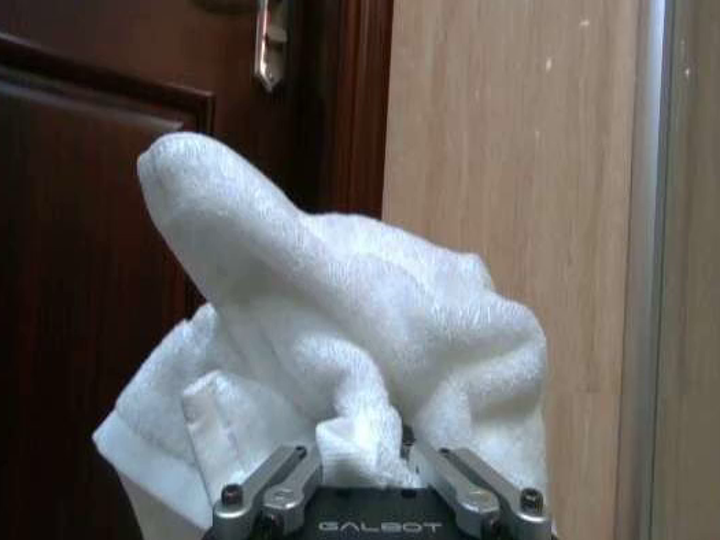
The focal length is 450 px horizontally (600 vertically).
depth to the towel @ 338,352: 21 cm.
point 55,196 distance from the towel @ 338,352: 47 cm.
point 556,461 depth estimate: 69 cm.
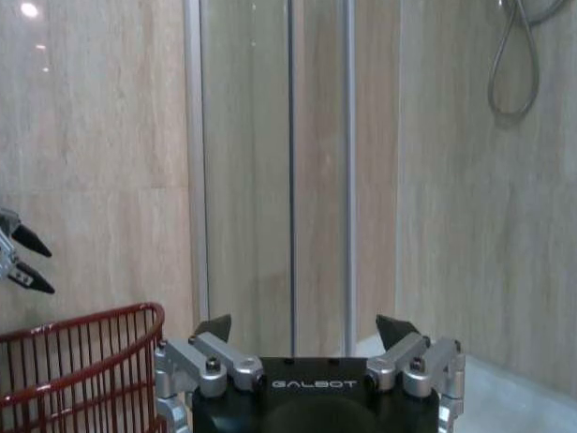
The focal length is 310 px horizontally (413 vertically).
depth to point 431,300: 108 cm.
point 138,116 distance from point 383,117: 84 cm.
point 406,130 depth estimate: 115 cm.
